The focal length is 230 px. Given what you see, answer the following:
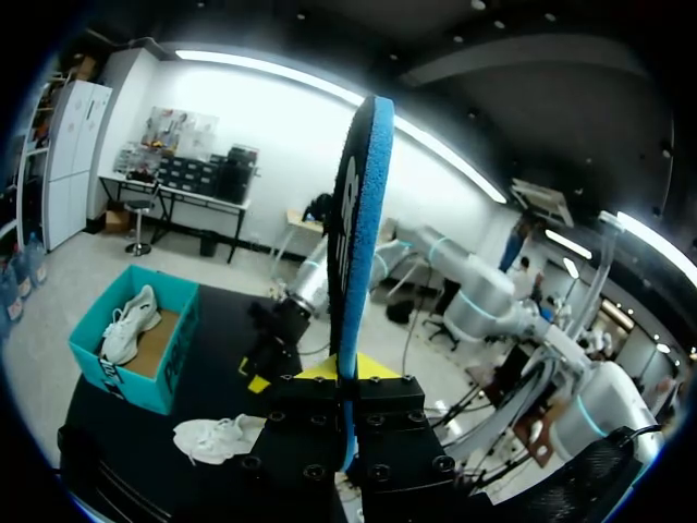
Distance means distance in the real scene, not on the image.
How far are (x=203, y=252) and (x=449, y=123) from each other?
3.953m

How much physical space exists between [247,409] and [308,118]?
3141 millimetres

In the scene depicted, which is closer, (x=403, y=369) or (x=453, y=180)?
(x=403, y=369)

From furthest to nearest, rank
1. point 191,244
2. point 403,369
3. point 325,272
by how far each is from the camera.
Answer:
point 191,244 → point 403,369 → point 325,272

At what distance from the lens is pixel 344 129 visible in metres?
2.766

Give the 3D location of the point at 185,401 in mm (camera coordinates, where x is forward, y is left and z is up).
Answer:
(402, 420, -343)

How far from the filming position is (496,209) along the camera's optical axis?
4274 mm

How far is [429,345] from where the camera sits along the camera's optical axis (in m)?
2.704

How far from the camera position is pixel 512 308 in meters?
0.535

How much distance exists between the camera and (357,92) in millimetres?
2152

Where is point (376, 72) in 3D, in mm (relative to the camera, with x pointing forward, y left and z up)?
(2220, -354, 2579)

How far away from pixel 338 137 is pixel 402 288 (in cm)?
279.8

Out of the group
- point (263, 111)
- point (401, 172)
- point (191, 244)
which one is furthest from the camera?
point (401, 172)

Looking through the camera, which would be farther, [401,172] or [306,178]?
[401,172]

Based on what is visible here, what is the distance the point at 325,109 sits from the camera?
2563 mm

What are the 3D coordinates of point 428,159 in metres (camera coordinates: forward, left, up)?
(3.361, -1.309, 1.785)

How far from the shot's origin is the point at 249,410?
48.6 cm

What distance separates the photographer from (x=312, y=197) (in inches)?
119.82

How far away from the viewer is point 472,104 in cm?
231.4

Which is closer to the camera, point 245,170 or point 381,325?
point 245,170

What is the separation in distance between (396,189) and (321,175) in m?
1.212

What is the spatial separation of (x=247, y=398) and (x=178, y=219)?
3129 mm

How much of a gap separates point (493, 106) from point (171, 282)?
3711 mm
